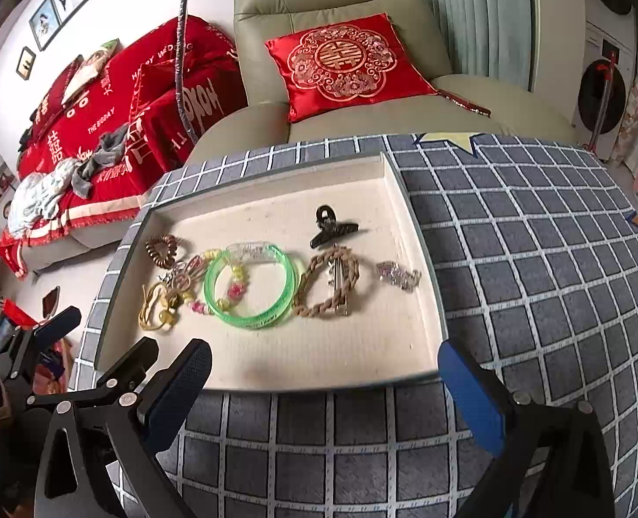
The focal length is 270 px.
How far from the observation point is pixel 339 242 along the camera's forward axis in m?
0.23

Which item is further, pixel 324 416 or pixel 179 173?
pixel 179 173

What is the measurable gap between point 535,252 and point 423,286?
0.12 meters

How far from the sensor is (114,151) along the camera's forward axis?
2.682 feet

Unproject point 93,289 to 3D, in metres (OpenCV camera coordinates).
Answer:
(-1.305, 0.165, 1.145)

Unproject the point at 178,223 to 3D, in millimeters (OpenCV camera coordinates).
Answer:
(-180, -46, 309)

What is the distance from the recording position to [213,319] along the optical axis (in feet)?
0.70

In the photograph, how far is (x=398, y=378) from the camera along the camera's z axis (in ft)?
0.43

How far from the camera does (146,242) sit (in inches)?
10.49

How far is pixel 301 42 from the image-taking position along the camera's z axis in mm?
621

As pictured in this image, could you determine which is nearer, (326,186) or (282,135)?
(326,186)

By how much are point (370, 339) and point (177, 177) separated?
39.3 centimetres

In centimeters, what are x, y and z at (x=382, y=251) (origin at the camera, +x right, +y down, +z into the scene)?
(5.3, -0.7, 22.0)

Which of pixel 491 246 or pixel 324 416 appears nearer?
pixel 324 416

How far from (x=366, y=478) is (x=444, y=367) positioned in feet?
0.32

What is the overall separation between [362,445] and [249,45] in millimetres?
1103

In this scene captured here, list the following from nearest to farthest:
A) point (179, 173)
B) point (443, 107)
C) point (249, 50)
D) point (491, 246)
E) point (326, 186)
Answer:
point (491, 246) < point (326, 186) < point (179, 173) < point (443, 107) < point (249, 50)

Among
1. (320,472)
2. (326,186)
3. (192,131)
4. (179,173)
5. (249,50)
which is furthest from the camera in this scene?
(249,50)

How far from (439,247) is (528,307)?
0.305 feet

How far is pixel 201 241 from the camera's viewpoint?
0.28 meters

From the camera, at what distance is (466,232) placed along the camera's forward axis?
8.41 inches

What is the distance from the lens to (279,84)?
773 millimetres

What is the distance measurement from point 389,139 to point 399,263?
0.20m
